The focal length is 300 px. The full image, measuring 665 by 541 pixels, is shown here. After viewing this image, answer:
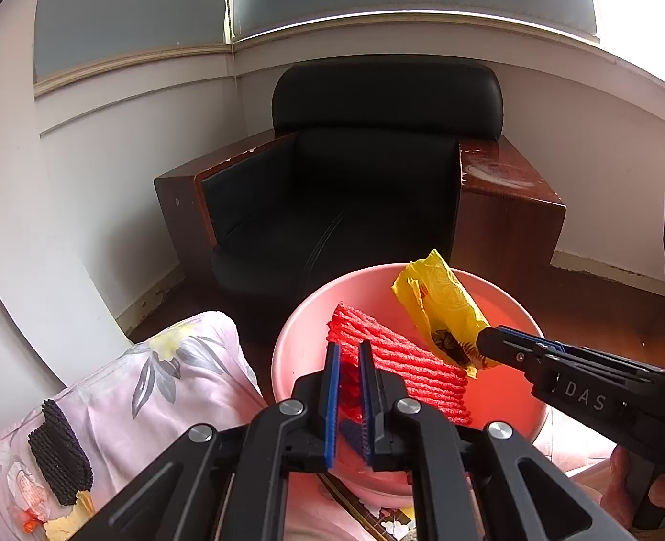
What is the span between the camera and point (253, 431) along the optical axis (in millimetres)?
67

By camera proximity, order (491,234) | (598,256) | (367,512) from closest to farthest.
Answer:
1. (367,512)
2. (491,234)
3. (598,256)

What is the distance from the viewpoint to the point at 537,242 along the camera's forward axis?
1.256 feet

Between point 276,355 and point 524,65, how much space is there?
1.133 metres

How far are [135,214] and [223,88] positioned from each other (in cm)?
70.5

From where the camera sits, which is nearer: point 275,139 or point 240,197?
point 240,197

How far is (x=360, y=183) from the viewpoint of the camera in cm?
89.2

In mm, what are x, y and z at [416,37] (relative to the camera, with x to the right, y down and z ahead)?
(282, -828, 771)

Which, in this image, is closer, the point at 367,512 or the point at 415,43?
the point at 367,512

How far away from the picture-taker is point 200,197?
620 millimetres

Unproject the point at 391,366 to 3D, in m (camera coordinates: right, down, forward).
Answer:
(0.029, 0.048, 0.142)

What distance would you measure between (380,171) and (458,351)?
0.764 meters

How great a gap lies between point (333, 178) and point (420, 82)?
433mm

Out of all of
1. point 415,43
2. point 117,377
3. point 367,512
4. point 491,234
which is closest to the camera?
point 117,377

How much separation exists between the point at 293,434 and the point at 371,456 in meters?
0.022

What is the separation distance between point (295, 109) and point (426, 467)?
1094 millimetres

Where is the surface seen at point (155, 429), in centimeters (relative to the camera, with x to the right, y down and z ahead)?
(-15.5, 13.5, 19.4)

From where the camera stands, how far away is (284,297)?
23.31 inches

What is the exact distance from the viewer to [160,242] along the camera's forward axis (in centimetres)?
107.2

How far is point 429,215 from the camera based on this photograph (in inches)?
29.11

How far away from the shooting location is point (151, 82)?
2.543 ft

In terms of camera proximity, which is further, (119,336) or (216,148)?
(216,148)

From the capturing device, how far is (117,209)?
0.854 meters
